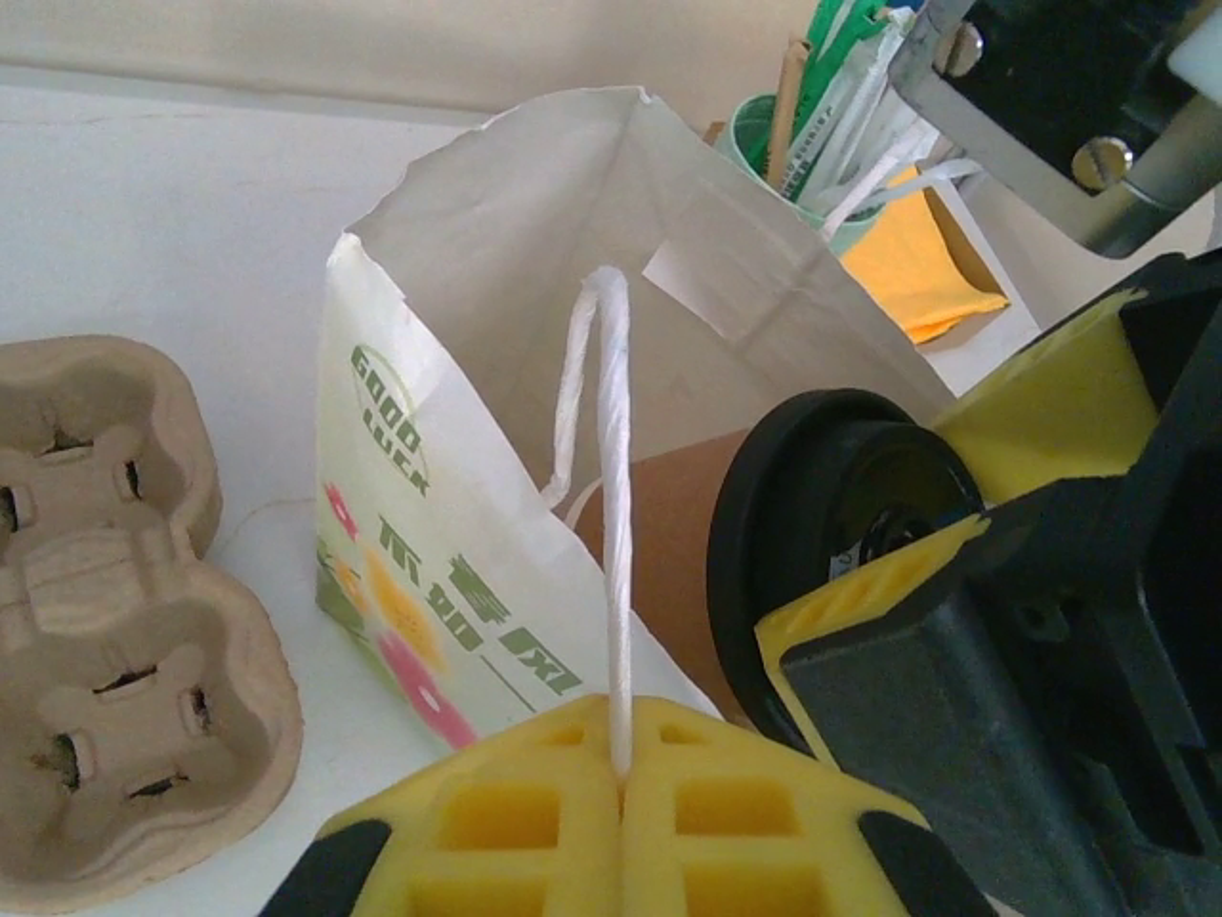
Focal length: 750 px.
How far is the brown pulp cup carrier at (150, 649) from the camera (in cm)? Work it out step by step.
Physical span ≈ 20.4 cm
Edge pixels: (150, 350), (150, 881)
Span in pixels = 881 - 350 = 531 px
Depth = focal length × physical span / span in pixels = 750 × 20.4 / 531 = 28.8 cm
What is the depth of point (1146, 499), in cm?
8.0
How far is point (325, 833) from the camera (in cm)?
6.2
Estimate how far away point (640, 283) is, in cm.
26.2
